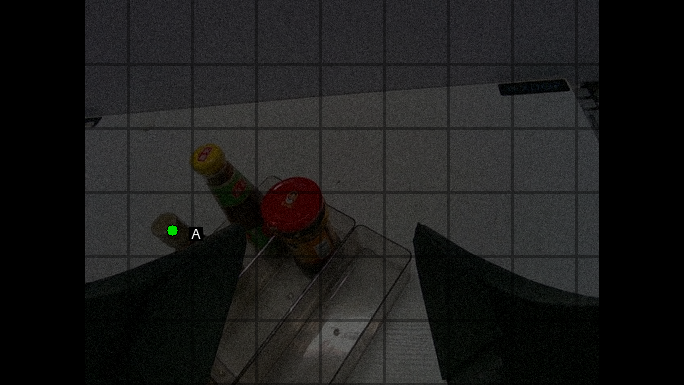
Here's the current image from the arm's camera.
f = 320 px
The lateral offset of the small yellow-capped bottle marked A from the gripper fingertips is 0.163 metres left.
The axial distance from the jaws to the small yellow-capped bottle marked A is 0.087 metres.
